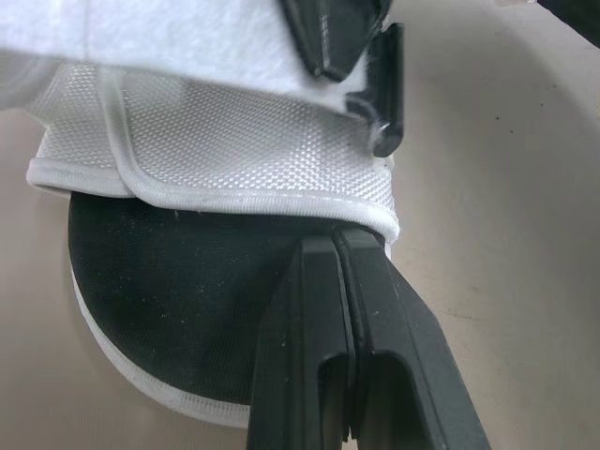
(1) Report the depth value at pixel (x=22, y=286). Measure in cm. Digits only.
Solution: 11.6
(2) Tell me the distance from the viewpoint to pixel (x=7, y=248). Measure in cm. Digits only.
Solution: 12.6
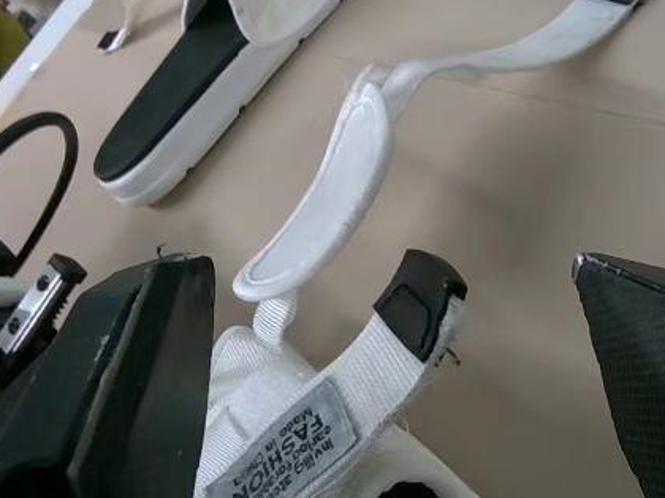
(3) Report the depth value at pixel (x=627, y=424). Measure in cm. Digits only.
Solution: 8.6
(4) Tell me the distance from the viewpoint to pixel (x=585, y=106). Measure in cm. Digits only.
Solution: 21.2
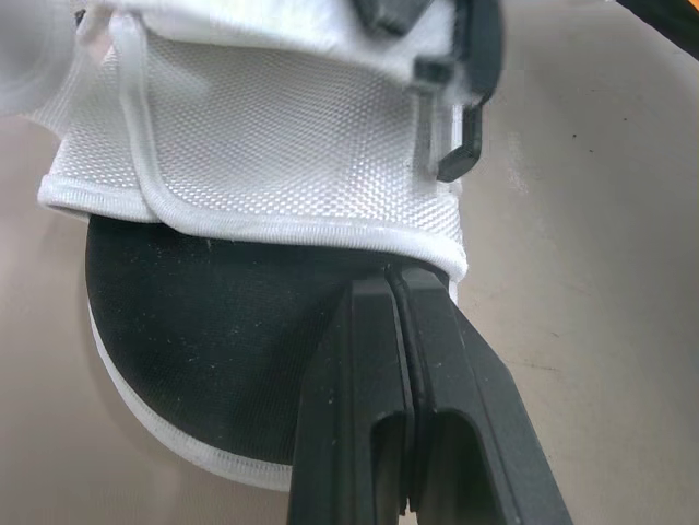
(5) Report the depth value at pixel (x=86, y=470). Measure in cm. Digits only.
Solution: 9.6
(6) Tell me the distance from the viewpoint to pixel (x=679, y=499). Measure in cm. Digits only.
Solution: 9.3
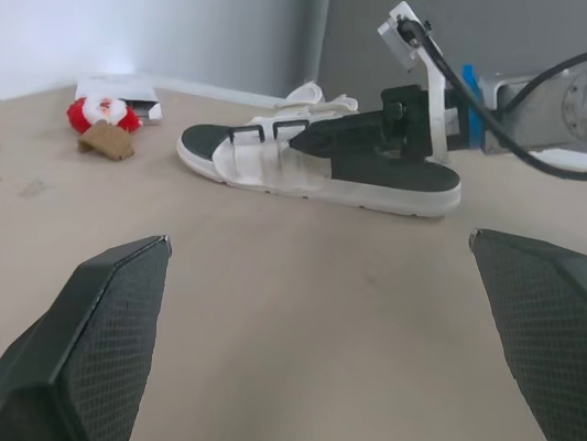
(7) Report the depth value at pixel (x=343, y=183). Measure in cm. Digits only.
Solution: 35.6
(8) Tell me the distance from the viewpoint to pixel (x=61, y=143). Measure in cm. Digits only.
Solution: 44.1
